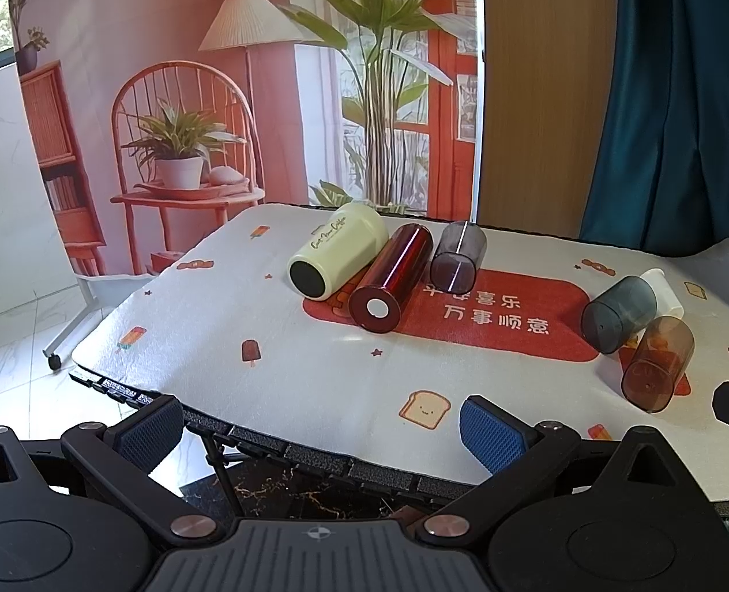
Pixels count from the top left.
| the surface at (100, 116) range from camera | 0.887 meters. |
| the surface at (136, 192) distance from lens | 1.015 meters. |
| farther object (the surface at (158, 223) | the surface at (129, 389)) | The surface at (158, 223). |
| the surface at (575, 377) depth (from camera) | 0.421 meters. |
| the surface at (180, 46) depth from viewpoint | 0.788 meters. |
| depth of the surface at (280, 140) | 0.913 meters. |
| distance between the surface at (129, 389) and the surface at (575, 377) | 0.484 meters. |
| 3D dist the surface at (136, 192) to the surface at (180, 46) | 0.420 meters. |
